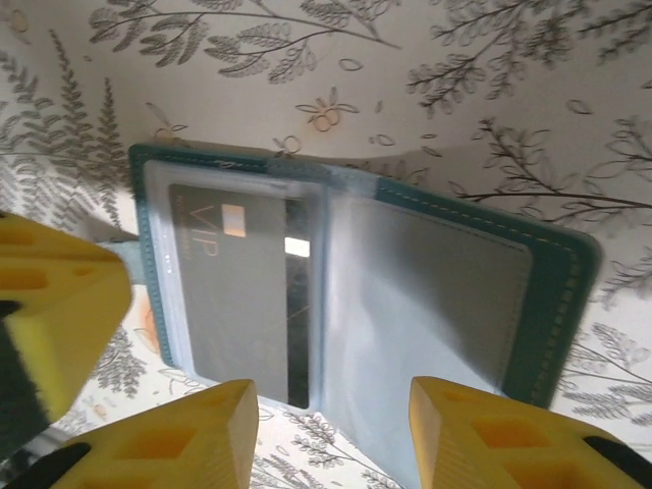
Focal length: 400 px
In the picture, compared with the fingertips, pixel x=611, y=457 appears lower.
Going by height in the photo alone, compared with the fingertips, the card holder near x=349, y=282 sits higher.
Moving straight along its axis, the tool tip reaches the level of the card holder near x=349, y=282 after 4.3 cm.
